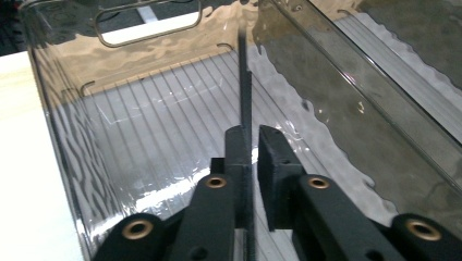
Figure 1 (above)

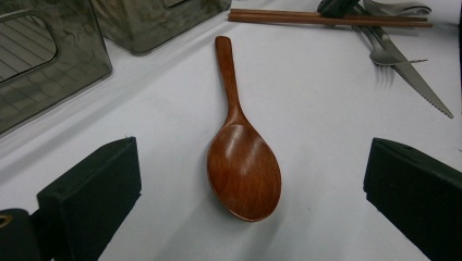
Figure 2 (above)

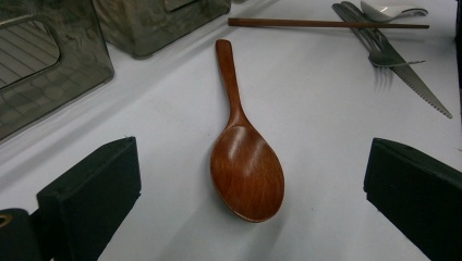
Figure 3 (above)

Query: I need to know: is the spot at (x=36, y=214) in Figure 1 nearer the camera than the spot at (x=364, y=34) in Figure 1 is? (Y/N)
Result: Y
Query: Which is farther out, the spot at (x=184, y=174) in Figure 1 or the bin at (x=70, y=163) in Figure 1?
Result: the spot at (x=184, y=174) in Figure 1
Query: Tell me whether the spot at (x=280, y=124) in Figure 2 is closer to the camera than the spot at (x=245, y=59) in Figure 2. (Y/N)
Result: Y
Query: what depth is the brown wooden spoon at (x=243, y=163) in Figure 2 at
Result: 134 mm
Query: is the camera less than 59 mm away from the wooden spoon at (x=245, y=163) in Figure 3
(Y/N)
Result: N
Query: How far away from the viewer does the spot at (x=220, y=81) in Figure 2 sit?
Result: 201 mm
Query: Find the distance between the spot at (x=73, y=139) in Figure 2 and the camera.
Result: 150 mm
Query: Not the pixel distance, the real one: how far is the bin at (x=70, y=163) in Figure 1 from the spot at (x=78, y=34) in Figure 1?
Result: 115 mm
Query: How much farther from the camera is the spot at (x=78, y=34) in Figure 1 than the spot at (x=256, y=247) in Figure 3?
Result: 47 mm
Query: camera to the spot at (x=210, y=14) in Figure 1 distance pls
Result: 210 mm
